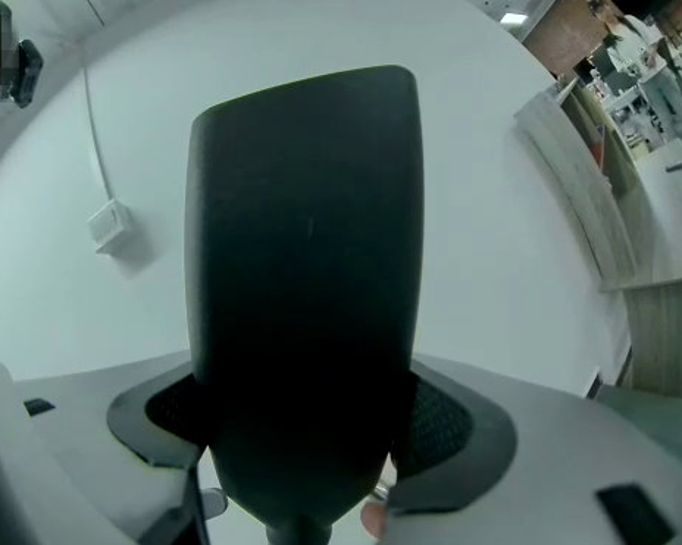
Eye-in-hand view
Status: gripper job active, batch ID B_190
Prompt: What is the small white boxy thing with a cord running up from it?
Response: It looks like a white electrical box mounted on the wall.

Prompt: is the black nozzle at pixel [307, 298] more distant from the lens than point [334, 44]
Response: No.

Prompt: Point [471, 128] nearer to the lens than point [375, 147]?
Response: No.

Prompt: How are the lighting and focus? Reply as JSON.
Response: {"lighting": "indoor, with the large central object very dark", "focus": "slightly soft"}

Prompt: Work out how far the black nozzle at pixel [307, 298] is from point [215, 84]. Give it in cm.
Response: I get 65.1 cm.

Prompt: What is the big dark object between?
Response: It is between the two jaws of the gripper.

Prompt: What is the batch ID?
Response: B_190

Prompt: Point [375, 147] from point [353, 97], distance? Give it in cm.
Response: They're about 1.9 cm apart.

